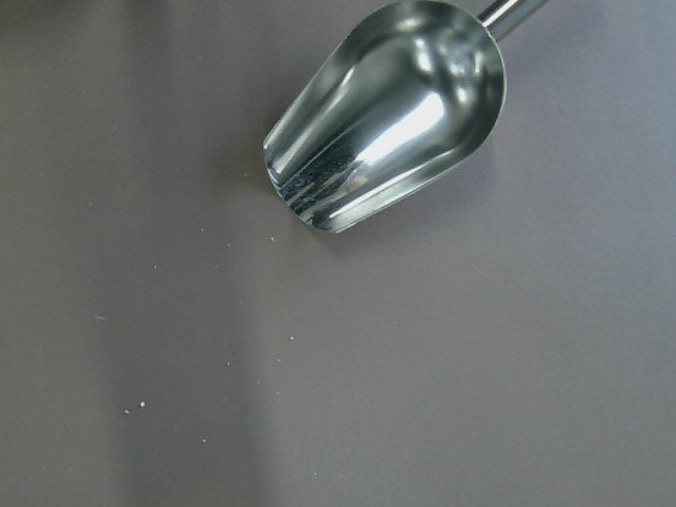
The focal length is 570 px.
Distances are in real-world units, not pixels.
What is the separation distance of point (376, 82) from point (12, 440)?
0.315 m

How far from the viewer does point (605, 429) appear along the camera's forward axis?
0.355m

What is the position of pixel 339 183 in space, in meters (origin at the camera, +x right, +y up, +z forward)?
(0.001, 0.042, 0.334)

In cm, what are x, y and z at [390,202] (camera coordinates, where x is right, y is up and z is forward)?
(3.0, 3.0, 32.9)

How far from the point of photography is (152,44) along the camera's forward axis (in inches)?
13.79

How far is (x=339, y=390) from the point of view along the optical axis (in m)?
0.354

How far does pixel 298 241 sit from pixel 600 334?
7.77 inches

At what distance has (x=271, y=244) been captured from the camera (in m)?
0.353

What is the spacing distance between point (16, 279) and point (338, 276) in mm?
202

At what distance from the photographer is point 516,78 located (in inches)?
13.80

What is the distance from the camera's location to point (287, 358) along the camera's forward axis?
0.354 metres

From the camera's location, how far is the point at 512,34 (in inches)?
13.77

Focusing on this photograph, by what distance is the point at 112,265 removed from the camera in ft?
1.158

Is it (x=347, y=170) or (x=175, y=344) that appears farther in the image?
(x=175, y=344)

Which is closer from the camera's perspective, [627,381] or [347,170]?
[347,170]

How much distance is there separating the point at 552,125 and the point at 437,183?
0.261 ft

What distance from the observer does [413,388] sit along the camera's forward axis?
35.4cm

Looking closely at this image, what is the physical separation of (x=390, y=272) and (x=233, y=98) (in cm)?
14.5

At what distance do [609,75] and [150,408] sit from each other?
13.90 inches

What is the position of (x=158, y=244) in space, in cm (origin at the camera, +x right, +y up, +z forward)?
(-11.2, 0.6, 35.3)
